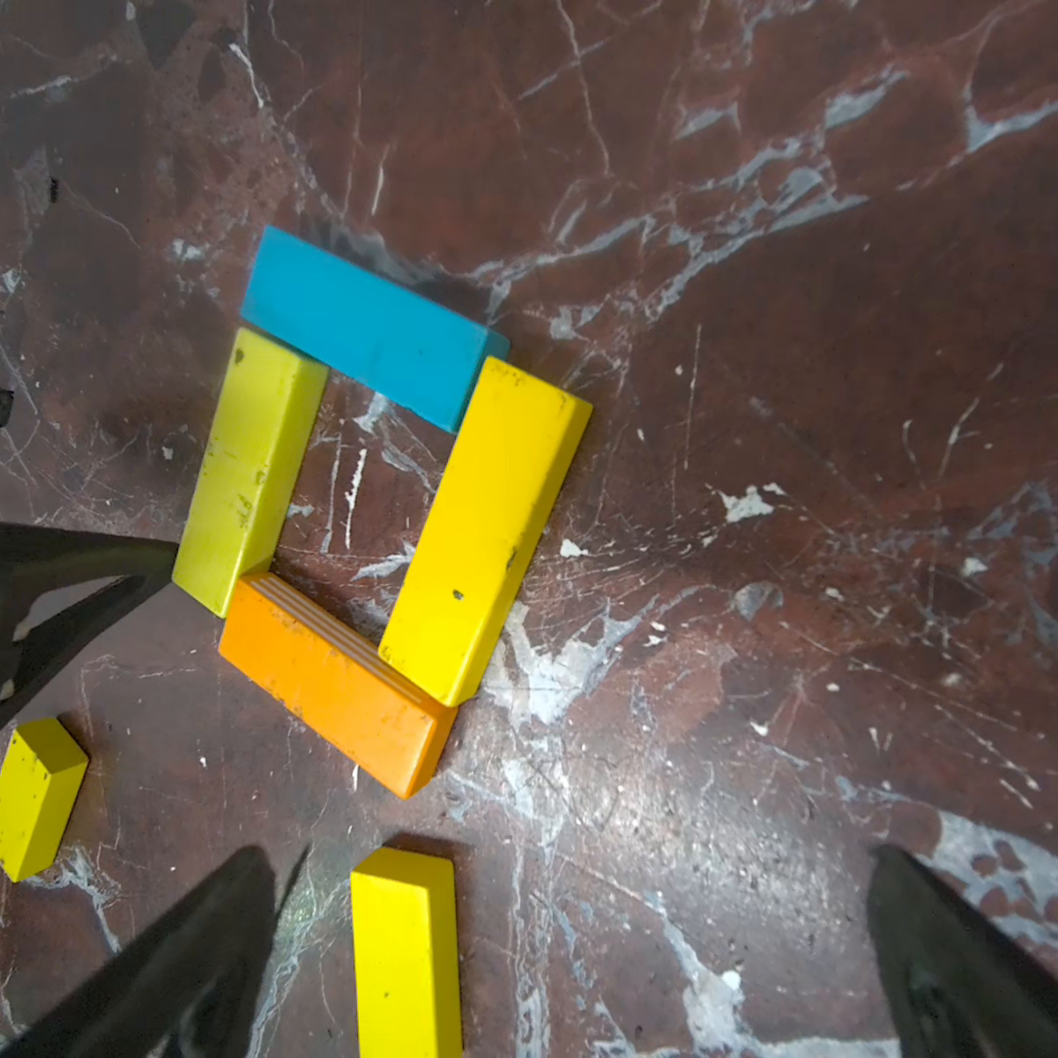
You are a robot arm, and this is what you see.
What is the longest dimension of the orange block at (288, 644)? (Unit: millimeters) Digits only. 89
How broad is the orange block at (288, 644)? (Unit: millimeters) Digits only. 33
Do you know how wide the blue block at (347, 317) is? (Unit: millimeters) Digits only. 29
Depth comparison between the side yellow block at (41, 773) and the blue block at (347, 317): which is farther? side yellow block
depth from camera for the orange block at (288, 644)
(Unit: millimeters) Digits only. 196
